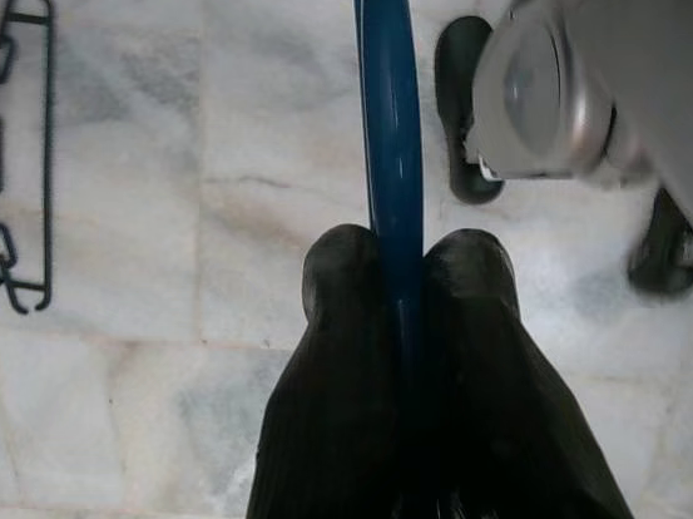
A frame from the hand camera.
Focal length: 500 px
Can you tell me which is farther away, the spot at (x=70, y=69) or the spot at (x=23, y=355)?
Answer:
spot at (x=23, y=355)
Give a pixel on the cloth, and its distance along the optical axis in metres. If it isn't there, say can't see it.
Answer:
can't see it
